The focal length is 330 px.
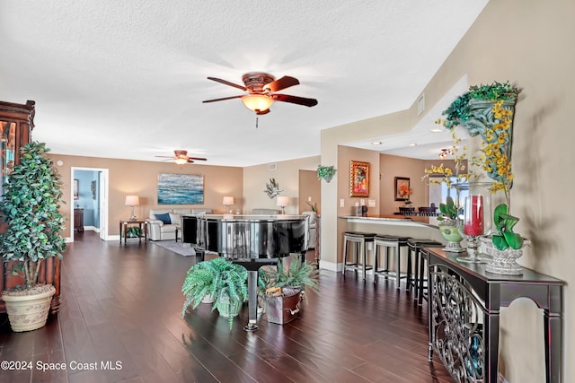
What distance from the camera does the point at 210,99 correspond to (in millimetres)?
4238

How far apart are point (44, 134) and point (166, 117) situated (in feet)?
9.92

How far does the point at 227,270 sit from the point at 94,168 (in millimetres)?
8001

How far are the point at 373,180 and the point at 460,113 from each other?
4308 mm

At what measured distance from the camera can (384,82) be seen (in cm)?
362

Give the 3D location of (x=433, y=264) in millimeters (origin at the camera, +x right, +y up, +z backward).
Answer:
(1072, -534, -2449)

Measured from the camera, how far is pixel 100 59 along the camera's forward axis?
10.0ft

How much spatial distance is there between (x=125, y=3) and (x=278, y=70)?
1.49 m

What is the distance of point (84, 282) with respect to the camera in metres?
4.79

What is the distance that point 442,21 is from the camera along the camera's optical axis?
2.41 metres

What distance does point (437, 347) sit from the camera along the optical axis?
244cm

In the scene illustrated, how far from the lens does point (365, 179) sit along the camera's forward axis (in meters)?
6.10

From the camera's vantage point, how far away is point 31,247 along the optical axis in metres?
3.12

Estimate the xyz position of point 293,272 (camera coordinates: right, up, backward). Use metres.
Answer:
(0.06, -0.84, -3.48)

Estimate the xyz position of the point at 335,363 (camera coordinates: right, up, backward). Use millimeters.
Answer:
(355, -1275, -2465)

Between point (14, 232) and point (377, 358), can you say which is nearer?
point (377, 358)

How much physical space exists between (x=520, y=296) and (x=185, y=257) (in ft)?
20.6

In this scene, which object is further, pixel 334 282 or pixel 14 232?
pixel 334 282

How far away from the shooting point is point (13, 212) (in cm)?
306

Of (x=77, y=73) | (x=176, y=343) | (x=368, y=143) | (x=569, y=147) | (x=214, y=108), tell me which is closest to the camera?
(x=569, y=147)

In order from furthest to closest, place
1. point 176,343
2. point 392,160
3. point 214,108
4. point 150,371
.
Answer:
1. point 392,160
2. point 214,108
3. point 176,343
4. point 150,371

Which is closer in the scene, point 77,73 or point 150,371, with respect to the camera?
point 150,371

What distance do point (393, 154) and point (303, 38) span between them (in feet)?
19.0
